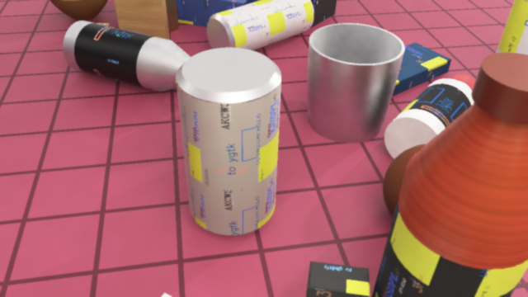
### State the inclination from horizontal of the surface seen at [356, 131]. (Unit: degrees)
approx. 85°

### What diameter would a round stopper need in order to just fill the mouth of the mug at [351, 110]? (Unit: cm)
approx. 7.8 centimetres

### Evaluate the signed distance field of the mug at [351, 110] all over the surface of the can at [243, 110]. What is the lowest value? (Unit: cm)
approx. 8.5 centimetres

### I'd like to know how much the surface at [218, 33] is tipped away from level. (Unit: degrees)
approx. 90°

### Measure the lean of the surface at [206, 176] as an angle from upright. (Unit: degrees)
approx. 0°

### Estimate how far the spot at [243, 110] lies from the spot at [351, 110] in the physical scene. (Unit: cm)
approx. 16.2 centimetres

